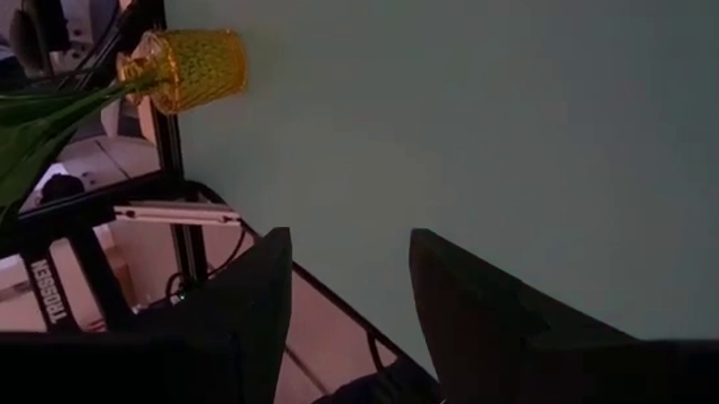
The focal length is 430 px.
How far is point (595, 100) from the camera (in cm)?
18.3
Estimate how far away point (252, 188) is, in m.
0.437
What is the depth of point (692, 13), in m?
0.152
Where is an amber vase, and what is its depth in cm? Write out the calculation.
Location: (190, 64)
Opposite edges: (118, 74), (248, 70)
Apparent span = sqrt((248 - 118)^2 + (74 - 70)^2) = 130 px
Actual span ≈ 10.6 cm
Depth = focal length * actual span / apparent span = 430 * 10.6 / 130 = 35.1 cm
